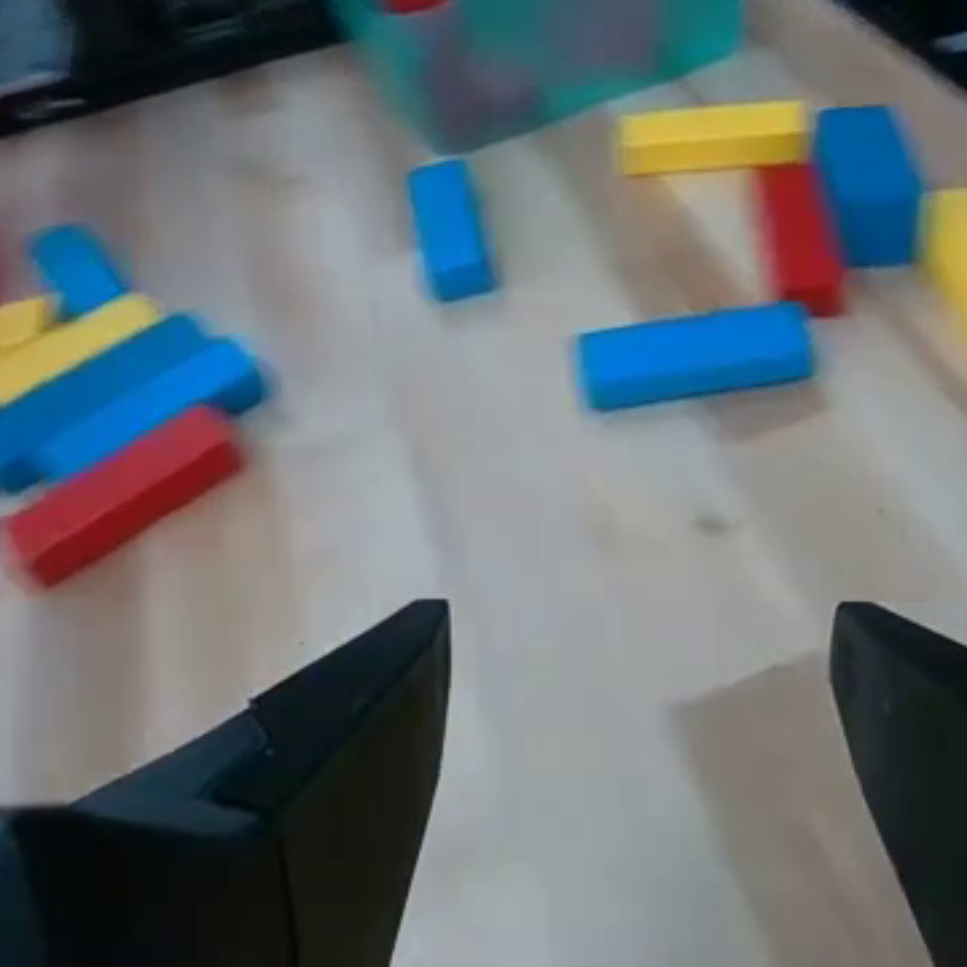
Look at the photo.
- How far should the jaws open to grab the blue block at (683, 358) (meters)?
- 0.025m.
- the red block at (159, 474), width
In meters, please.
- 0.026m.
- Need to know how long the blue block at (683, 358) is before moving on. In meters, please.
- 0.073m.
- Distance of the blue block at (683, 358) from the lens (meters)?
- 0.280m.
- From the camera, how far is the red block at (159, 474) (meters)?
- 0.276m.
